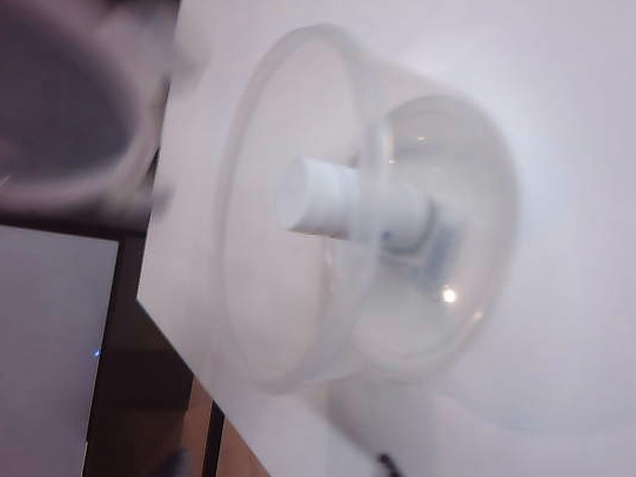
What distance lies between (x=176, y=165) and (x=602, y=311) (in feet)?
2.230

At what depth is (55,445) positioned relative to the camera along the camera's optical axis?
4.543ft

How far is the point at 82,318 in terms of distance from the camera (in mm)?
1393

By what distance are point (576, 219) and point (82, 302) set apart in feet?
4.585

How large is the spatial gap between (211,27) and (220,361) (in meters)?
0.444

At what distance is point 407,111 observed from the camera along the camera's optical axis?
0.289 m

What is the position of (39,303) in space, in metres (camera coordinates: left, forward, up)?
(0.688, 1.342, -0.162)

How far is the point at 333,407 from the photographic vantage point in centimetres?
31.6

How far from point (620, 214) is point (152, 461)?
9.460 ft

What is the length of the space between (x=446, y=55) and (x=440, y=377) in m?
0.156

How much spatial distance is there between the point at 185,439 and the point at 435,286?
2684 mm

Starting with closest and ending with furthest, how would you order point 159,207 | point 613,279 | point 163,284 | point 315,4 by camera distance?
point 613,279, point 315,4, point 163,284, point 159,207

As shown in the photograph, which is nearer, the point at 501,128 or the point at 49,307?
the point at 501,128

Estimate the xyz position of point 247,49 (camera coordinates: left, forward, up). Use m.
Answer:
(0.072, 0.554, 0.193)

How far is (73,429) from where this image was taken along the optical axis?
140.3 cm

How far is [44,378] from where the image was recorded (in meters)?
1.363

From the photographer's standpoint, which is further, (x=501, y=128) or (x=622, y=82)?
(x=501, y=128)

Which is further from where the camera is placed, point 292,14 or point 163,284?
point 163,284

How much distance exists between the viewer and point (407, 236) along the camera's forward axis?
0.863ft

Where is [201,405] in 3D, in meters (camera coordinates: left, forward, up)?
(0.548, 2.524, -0.789)

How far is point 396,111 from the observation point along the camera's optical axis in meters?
0.299

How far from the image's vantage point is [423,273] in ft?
0.848

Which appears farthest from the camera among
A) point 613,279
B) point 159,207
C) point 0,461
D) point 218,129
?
point 0,461
